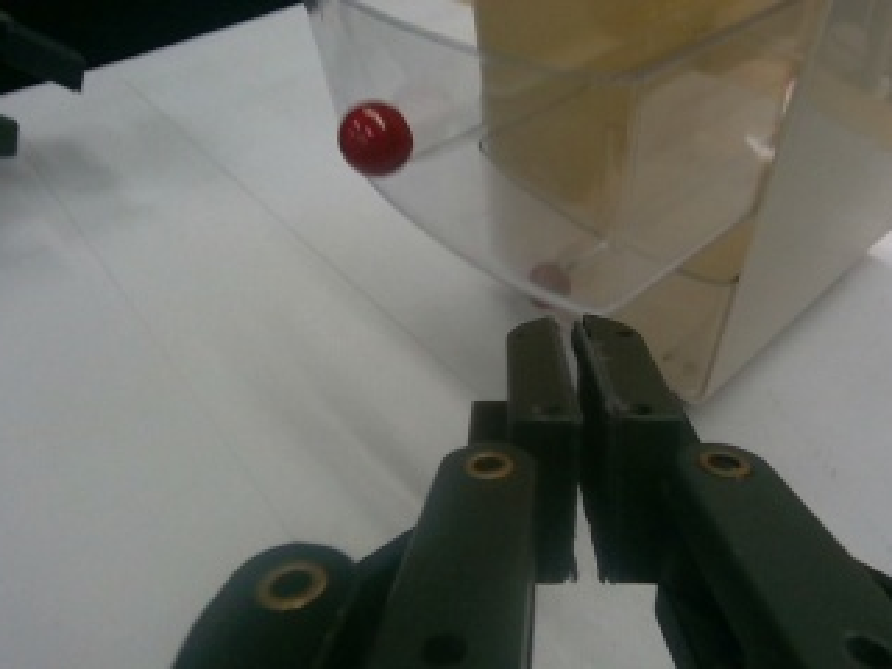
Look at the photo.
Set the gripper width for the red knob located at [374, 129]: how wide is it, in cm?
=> 1.6 cm
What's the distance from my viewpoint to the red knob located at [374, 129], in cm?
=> 13.7 cm
